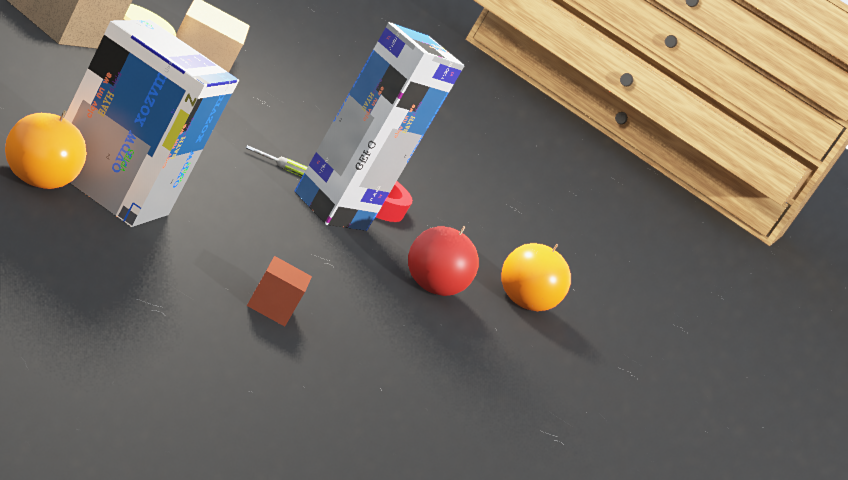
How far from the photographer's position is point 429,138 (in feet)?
6.336

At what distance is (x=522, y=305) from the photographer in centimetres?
146.9

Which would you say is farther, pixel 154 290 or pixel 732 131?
pixel 732 131

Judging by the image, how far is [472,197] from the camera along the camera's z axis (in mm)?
1777

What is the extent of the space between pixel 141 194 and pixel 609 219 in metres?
1.128

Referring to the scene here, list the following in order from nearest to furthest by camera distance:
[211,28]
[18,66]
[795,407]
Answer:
1. [18,66]
2. [211,28]
3. [795,407]

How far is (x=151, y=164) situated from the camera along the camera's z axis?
3.631ft

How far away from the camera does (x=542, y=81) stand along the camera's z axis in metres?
2.770

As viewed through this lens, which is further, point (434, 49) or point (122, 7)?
point (122, 7)

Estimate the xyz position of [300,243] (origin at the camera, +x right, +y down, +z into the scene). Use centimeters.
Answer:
(-13.0, 0.4, 130.0)

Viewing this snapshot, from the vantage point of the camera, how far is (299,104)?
1725mm

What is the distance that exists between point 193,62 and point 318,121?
0.593 metres

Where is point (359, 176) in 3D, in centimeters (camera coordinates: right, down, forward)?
(-7.1, -7.0, 136.8)

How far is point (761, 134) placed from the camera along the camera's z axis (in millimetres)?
2797

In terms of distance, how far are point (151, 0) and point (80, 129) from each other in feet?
2.328

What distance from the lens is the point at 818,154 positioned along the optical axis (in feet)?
8.373

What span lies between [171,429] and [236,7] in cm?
123.7

